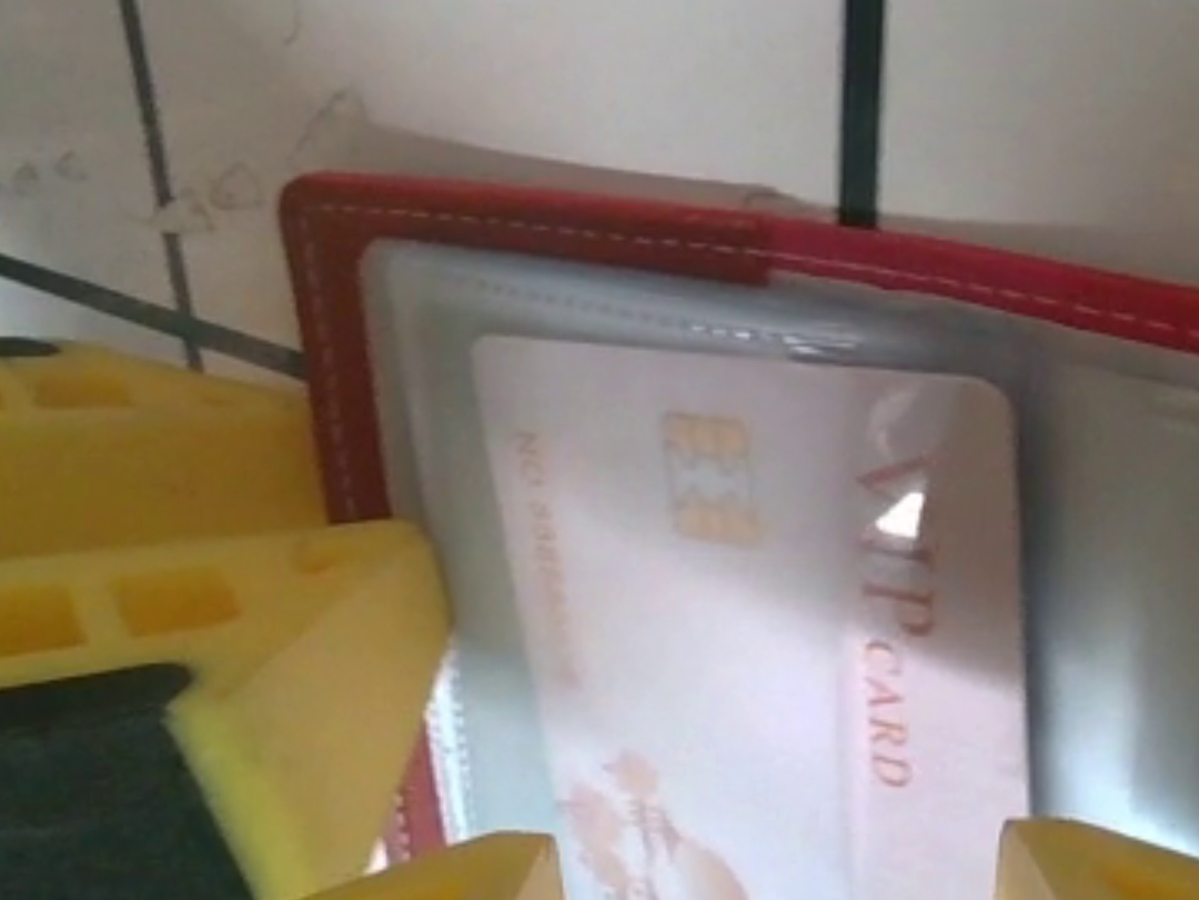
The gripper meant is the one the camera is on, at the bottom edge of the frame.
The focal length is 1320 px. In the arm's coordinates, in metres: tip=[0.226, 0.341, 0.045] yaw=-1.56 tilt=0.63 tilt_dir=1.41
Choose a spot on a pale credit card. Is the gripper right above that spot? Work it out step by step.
Pale credit card: pixel (767, 665)
Where the gripper would land: (939, 733)
Offset right in the image ≈ -0.017 m
Offset up in the image ≈ 0.001 m
Image right, in the arm's axes = (cos(yaw), sin(yaw)) = (cos(-1.56), sin(-1.56)) = (0.011, -1.000)
Image up, in the arm's axes = (-sin(yaw), cos(yaw)) = (1.000, 0.011)
Move = offset right · image right + offset up · image up = -0.017 · (0.011, -1.000) + 0.001 · (1.000, 0.011) = (0.001, 0.017) m
Goal = tip + move = (0.226, 0.341) + (0.001, 0.017) = (0.227, 0.358) m
Length of the move = √(0.001² + 0.017²) = 0.017 m
Lined up (within 0.02 m)? 0.017 < 0.02, so yes
